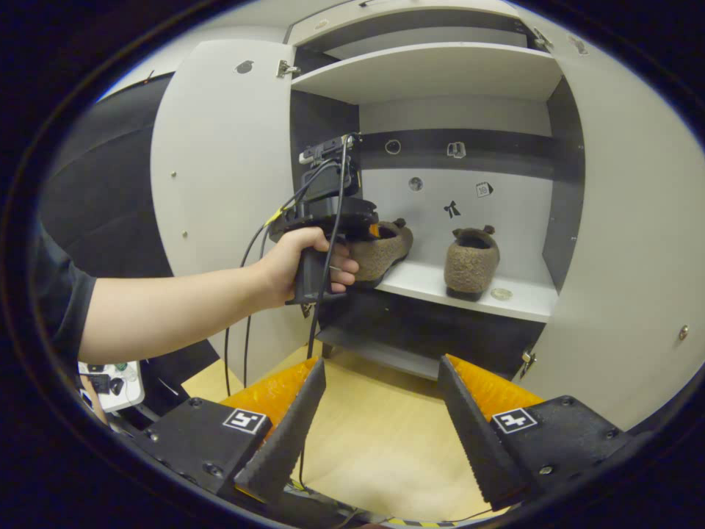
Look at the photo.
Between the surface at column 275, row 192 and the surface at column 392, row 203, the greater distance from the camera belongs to the surface at column 392, row 203.
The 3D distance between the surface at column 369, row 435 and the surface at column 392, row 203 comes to 646 millimeters.
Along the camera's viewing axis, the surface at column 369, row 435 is 355 millimeters out.
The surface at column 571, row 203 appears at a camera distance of 226 millimeters.
